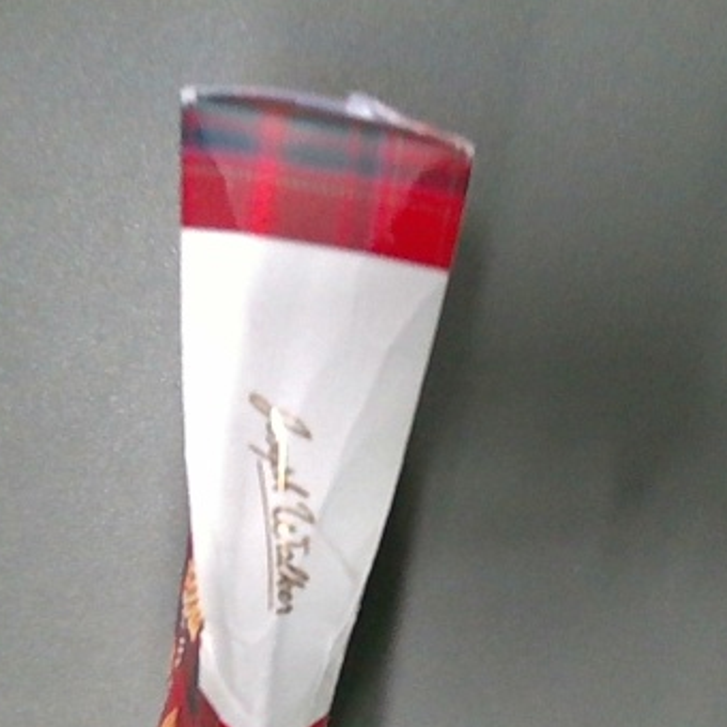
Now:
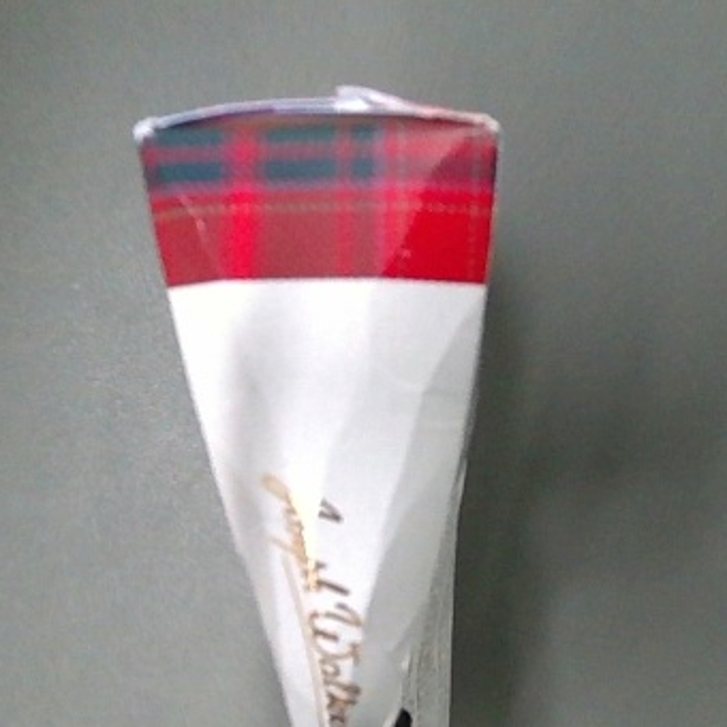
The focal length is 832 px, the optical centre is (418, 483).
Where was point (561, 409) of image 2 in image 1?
[542, 312]
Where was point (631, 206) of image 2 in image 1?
[632, 66]
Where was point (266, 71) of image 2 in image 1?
out of view
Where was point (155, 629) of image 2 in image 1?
[73, 565]
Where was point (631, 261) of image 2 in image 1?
[629, 135]
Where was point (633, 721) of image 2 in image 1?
[613, 661]
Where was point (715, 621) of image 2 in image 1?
[706, 552]
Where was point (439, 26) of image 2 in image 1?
out of view
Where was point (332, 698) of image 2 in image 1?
moved
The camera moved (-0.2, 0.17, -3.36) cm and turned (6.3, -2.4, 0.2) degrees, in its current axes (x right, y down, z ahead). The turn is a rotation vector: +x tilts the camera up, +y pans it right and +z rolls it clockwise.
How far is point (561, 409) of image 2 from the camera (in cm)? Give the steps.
Same point in image 1: (542, 312)
Lens distortion: small
With the camera's turn undone = (542, 312) rotated by (-6.3, 2.4, -0.2) degrees = (575, 404)
Shift in x = 575 - 561 = 14 px
Pixels from centre = 575 - 418 = 157 px
Depth = (focal length · move right - pixels from centre · move ahead) / shift = (832 · (-0.2) - 157 · (-3.36)) / 14 = (-166.4 - (-527.52)) / 14 = 361.12 / 14 = 25.8 cm
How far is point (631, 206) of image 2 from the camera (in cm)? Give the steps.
Same point in image 1: (632, 66)
Lens distortion: small
With the camera's turn undone = (632, 66) rotated by (-6.3, 2.4, -0.2) degrees = (657, 170)
Shift in y = 170 - 206 = -36 px
Pixels from centre = 170 - 483 = -313 px
Depth = (focal length · move down - pixels from centre · move ahead) / shift = (832 · 0.17 - (-313) · (-3.36)) / (-36) = (141.44 - 1051.68) / (-36) = -910.24 / (-36) = 25.3 cm
